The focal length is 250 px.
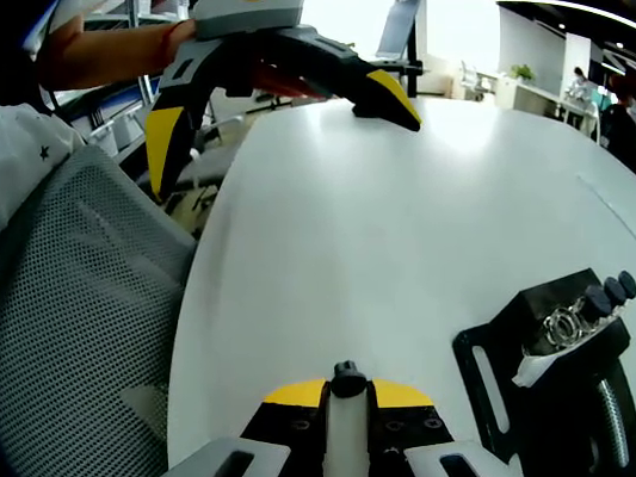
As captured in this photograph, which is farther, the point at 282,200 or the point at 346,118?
the point at 346,118

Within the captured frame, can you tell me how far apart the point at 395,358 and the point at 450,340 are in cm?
3.6

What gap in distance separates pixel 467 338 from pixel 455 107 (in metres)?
0.623

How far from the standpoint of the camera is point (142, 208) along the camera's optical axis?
0.191 meters

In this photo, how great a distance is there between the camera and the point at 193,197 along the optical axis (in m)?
1.885

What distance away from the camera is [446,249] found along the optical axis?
0.596 feet

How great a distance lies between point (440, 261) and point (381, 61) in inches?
25.44

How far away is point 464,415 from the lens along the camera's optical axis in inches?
3.65

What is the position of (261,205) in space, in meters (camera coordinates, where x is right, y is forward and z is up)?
(-0.059, 0.261, 0.035)

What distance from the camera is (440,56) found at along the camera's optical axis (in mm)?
3275

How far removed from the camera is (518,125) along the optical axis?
444 millimetres

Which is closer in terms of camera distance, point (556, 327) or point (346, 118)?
point (556, 327)

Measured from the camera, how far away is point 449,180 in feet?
0.841

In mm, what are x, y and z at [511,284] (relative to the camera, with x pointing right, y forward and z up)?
(143, 147, -31)

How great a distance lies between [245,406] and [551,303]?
17.7 centimetres

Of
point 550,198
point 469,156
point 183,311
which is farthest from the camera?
point 469,156

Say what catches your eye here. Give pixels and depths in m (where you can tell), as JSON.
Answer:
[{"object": "grey mesh chair", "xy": [56, 349]}, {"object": "stopper", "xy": [346, 378], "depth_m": 0.110}, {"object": "vise", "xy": [557, 367]}]

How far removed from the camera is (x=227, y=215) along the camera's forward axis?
259 millimetres
